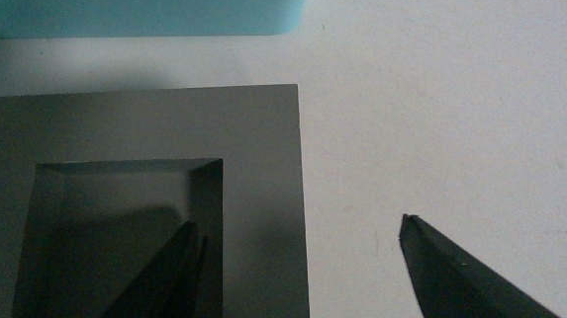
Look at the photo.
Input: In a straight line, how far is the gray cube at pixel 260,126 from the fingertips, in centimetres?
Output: 2.7 cm
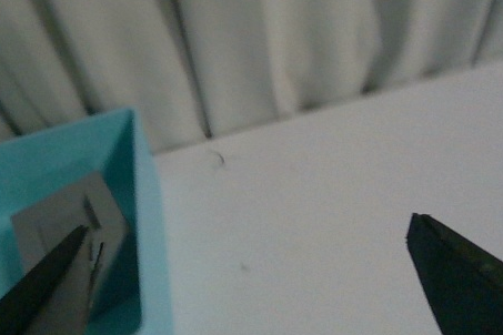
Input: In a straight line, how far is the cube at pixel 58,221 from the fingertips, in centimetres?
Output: 31.6 cm
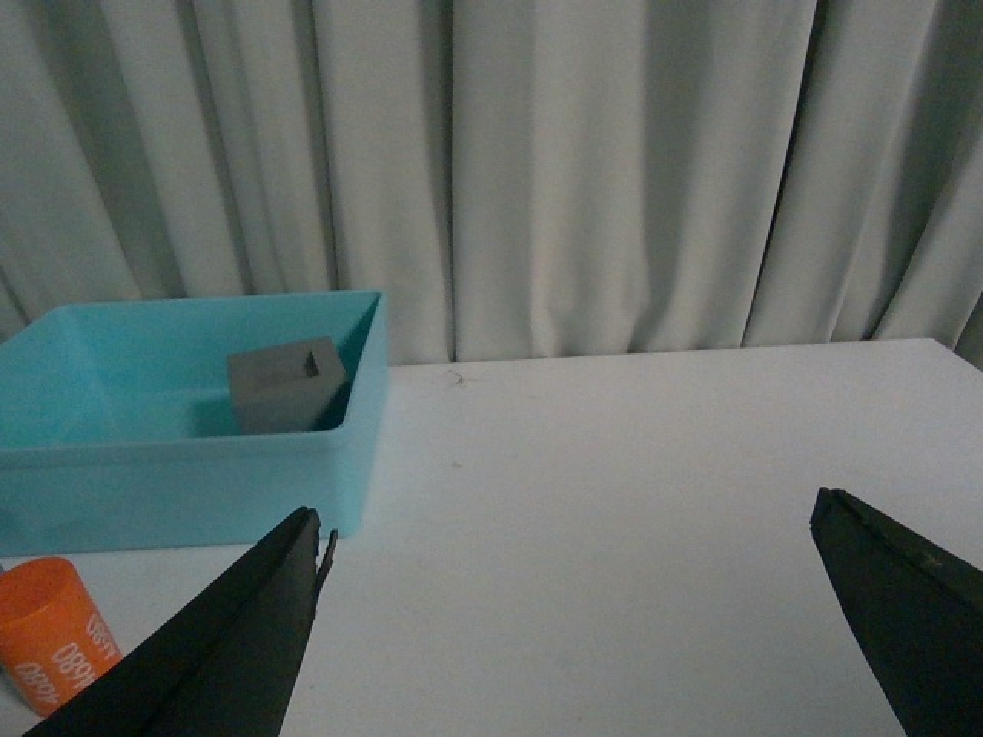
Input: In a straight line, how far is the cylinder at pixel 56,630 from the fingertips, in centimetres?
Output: 33.7 cm
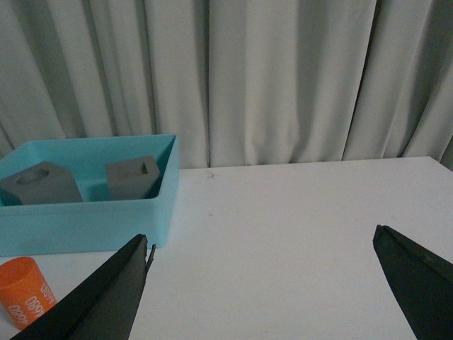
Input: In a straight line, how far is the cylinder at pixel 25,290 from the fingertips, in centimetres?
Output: 33.8 cm
